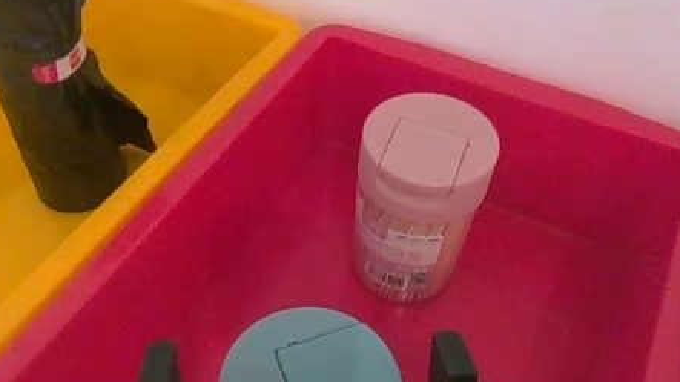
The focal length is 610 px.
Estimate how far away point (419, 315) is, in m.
0.27
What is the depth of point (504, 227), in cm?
29.1
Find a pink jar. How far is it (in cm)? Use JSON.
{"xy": [429, 151], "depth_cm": 21.5}
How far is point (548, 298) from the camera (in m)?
0.27
